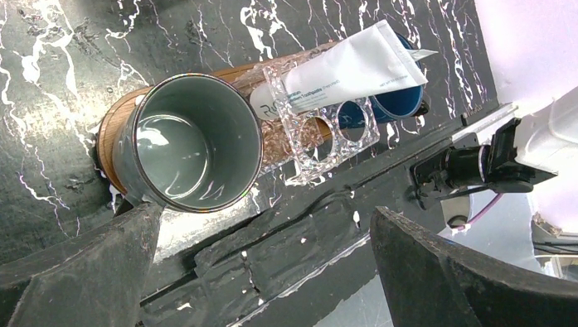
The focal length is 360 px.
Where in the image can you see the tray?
[113,129]

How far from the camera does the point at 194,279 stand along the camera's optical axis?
0.34 meters

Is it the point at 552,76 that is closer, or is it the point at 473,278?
the point at 473,278

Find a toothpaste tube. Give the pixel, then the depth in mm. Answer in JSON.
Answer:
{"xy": [342, 67], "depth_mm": 237}

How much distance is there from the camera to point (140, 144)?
0.921ft

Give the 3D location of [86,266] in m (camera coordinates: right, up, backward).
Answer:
(-0.052, -0.026, -0.088)

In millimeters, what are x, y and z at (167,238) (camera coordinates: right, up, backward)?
(-111, -68, -319)

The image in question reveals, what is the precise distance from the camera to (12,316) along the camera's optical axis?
0.201 ft

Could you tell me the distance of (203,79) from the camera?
0.761ft

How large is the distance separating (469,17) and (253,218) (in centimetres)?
59.3

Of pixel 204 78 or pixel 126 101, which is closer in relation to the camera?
pixel 204 78

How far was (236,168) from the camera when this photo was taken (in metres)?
0.27

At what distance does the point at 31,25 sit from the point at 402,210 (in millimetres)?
482

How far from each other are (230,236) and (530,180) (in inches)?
15.29

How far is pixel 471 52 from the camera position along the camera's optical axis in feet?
2.25

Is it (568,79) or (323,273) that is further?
(568,79)

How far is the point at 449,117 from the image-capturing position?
2.036 ft

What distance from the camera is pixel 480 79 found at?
698 mm

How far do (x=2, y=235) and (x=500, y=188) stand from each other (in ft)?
1.84
